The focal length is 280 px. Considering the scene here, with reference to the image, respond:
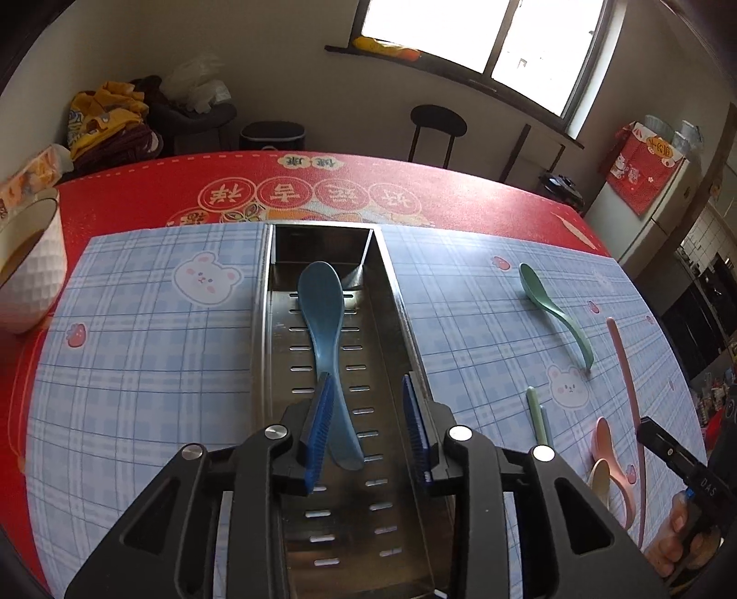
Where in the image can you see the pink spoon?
[610,456]

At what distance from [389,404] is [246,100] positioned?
1.129 meters

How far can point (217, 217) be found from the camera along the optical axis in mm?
265

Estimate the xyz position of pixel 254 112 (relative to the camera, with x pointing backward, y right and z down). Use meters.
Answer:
(-0.834, -0.423, -0.738)

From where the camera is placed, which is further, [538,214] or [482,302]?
[538,214]

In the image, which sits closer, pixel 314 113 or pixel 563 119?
pixel 314 113

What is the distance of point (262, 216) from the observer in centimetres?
27.9

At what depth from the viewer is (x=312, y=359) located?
0.623 feet

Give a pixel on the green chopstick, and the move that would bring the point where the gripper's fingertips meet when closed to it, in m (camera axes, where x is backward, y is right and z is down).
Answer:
[534,413], offset (-0.063, 0.139, 0.053)

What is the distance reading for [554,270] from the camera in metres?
0.354

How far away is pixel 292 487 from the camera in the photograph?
0.064 metres

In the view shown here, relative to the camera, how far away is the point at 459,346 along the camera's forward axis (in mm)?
226

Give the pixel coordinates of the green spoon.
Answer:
[552, 309]

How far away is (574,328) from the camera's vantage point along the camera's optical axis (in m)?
0.250

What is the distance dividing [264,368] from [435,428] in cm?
9.6

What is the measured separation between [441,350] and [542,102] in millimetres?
1775

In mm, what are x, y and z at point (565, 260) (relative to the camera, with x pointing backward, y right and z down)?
(-388, 335, -78)

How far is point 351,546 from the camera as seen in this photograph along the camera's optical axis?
0.117 metres

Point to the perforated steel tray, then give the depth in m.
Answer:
[395,304], 0.186 m

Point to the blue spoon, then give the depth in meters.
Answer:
(322, 318), 0.200 meters

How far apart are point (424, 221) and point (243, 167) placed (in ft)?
0.859
